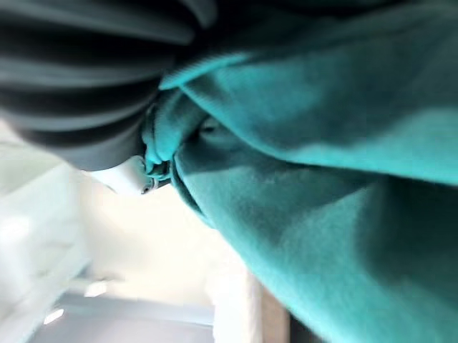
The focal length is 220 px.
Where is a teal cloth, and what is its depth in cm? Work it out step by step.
Location: (308, 138)
Endpoints: (300, 14), (300, 319)
Span in pixels = 319 - 14 = 305 px
True span ≈ 8.9 cm
Depth = focal length · true span / span in pixels = 220 · 8.9 / 305 = 6.4 cm
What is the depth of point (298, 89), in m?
0.06
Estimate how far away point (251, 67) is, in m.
0.06
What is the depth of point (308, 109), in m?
0.06
